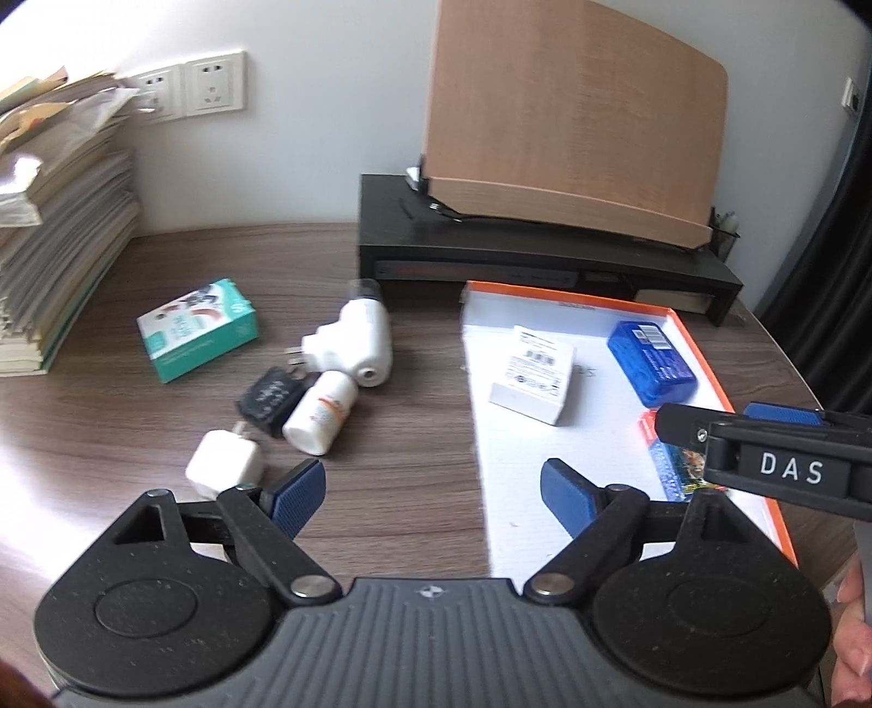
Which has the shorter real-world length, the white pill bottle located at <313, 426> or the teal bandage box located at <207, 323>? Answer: white pill bottle
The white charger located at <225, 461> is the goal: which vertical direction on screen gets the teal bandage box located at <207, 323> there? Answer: down
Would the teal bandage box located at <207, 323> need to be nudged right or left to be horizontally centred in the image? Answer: right
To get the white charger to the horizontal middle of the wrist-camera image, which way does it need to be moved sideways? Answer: right
